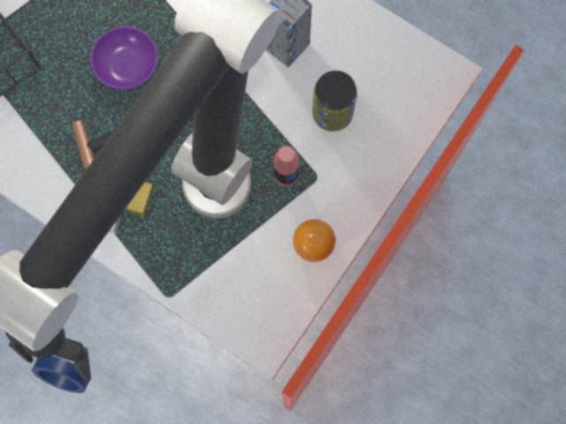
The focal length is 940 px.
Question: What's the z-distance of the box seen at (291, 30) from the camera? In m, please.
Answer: The estimated depth of the box seen at (291, 30) from the camera is 1.77 m.

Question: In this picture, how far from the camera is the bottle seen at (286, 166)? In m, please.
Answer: The distance from the camera to the bottle seen at (286, 166) is 1.76 m.

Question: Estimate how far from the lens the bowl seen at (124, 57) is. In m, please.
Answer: As far as I can tell, the bowl seen at (124, 57) is 1.93 m from the camera.

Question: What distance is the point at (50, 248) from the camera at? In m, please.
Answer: The camera sees the point at (50, 248) at a depth of 1.32 m.

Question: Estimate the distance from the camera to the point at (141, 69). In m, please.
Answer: In this image, the depth of the point at (141, 69) is roughly 1.92 m.

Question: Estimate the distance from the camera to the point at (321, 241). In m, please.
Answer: The distance between the camera and the point at (321, 241) comes out to 1.77 m.

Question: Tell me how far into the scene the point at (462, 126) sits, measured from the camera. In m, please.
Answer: Measured from the camera, the point at (462, 126) is 1.75 m away.

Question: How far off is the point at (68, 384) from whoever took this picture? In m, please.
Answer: The z-distance from the camera to the point at (68, 384) is 1.66 m.

